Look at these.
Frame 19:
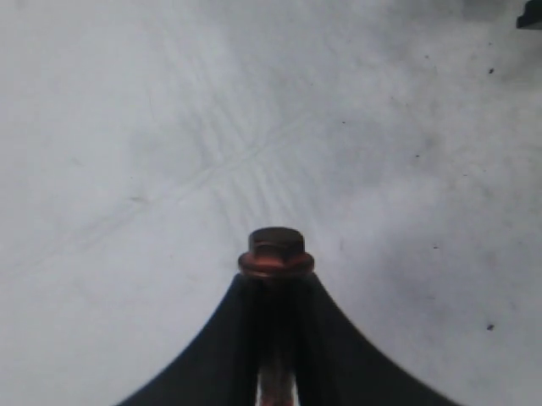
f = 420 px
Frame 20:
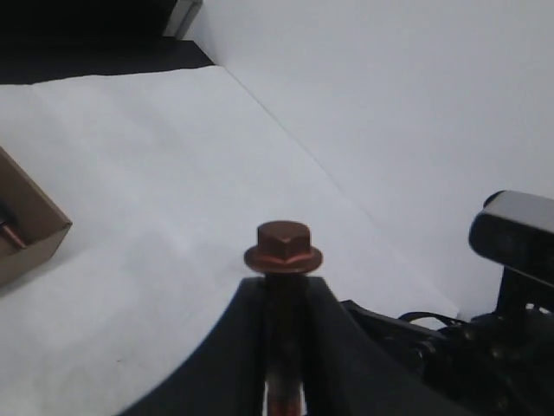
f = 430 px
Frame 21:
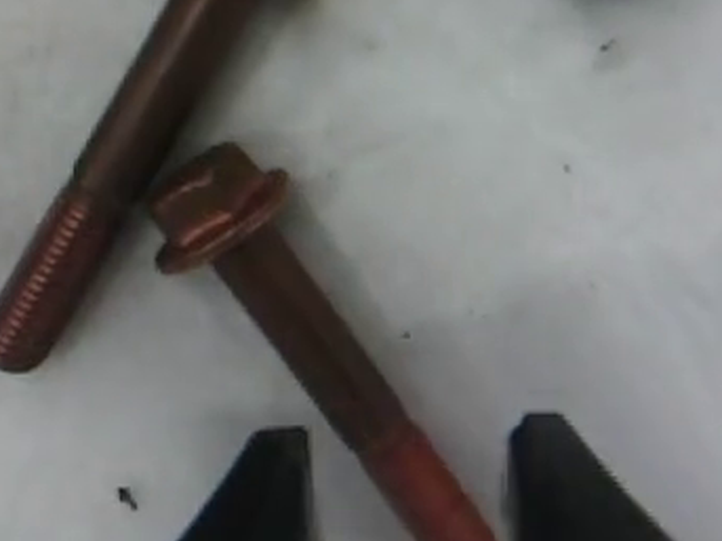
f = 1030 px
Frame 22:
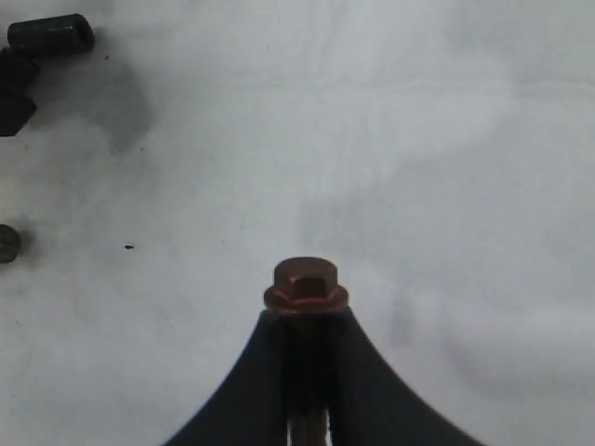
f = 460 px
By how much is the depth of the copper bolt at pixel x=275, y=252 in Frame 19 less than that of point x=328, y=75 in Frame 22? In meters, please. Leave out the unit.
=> 0.10
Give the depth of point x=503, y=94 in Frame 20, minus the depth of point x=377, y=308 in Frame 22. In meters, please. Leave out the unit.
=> 0.29
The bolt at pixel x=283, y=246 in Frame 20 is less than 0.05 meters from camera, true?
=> No
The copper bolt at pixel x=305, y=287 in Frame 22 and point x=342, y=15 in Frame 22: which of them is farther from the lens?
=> point x=342, y=15 in Frame 22
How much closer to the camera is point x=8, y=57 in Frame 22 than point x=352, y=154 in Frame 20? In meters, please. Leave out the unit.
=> 0.40
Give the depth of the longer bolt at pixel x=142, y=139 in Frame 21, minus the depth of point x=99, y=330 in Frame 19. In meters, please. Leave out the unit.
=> -0.12
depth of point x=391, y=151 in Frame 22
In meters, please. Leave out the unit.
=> 0.20
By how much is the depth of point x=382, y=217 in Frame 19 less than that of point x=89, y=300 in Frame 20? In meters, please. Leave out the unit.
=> 0.10
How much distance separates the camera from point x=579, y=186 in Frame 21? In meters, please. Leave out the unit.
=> 0.14
